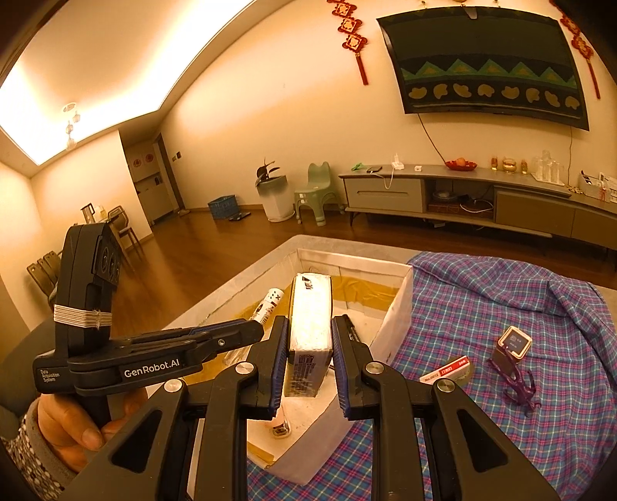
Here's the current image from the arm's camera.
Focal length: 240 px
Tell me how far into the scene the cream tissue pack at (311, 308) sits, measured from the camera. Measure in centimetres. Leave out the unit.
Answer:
12.3
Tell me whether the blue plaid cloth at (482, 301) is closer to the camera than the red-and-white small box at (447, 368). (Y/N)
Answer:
N
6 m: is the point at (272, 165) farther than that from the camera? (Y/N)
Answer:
N
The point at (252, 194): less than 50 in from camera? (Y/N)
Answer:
N
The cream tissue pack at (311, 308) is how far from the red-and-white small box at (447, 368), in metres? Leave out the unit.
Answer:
0.230
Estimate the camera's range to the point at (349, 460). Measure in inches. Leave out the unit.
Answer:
8.1
